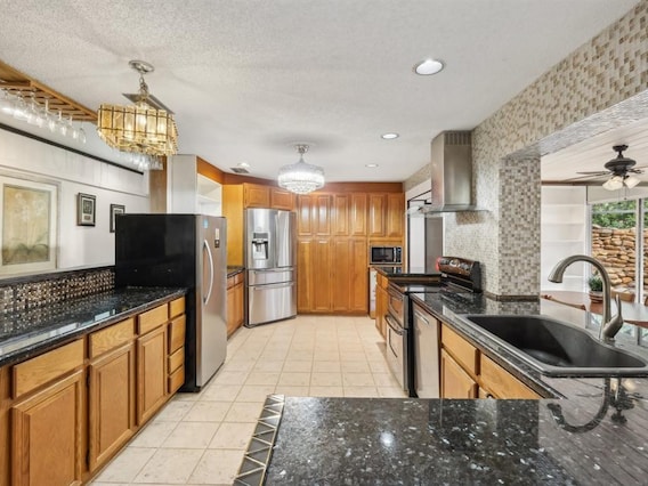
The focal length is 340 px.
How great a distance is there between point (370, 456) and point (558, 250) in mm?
6460

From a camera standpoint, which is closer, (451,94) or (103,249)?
(451,94)

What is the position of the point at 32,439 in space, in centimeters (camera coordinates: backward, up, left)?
(-140, -81, 120)

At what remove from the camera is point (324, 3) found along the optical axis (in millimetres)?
1402

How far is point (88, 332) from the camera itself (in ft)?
5.61

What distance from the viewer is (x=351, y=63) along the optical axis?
1888mm

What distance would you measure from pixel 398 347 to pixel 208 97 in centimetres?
251

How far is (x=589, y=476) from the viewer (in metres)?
0.57

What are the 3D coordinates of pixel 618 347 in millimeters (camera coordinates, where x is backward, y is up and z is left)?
(-1360, -428, -1212)

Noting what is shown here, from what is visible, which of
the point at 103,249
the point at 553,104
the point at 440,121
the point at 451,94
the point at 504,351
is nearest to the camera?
the point at 504,351

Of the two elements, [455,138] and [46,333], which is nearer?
[46,333]

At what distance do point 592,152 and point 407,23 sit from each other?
10.9ft

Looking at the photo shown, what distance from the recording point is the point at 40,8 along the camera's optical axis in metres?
1.46

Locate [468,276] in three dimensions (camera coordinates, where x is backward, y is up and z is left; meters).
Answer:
(-2.88, -0.29, -1.25)

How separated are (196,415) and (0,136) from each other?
317cm

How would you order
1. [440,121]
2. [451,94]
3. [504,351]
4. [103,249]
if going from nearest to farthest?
1. [504,351]
2. [451,94]
3. [440,121]
4. [103,249]

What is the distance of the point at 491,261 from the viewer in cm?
265

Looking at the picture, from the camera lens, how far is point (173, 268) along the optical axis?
2913 mm

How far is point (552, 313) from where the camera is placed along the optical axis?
6.65ft

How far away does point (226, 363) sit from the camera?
357 centimetres

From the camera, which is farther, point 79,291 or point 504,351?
point 79,291

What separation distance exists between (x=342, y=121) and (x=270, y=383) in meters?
2.42

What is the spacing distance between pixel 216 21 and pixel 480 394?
2118 millimetres
